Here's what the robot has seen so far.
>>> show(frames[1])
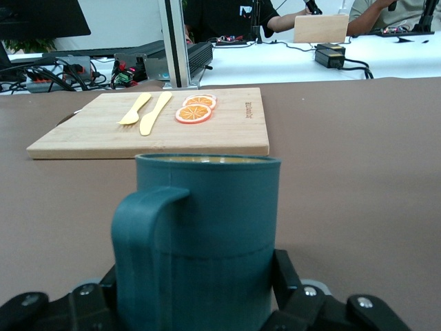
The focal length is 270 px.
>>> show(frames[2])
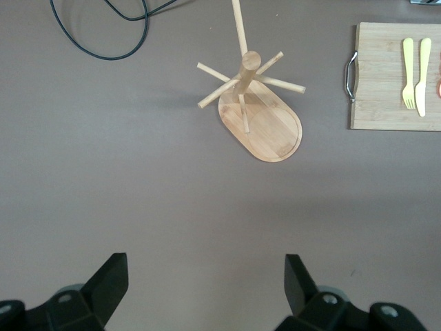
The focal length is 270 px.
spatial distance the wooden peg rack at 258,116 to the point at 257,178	14 centimeters
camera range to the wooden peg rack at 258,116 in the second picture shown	62 centimeters
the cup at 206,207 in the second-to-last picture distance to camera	11 centimeters
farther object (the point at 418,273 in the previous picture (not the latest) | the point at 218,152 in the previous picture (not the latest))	the point at 218,152 in the previous picture (not the latest)
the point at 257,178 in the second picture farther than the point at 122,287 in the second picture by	50 centimeters
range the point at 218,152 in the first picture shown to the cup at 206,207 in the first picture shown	23 centimeters
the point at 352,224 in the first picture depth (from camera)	23 centimeters
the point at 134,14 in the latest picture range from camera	61 centimeters
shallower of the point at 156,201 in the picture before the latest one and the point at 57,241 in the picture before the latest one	the point at 156,201 in the picture before the latest one
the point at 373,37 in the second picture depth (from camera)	60 centimeters
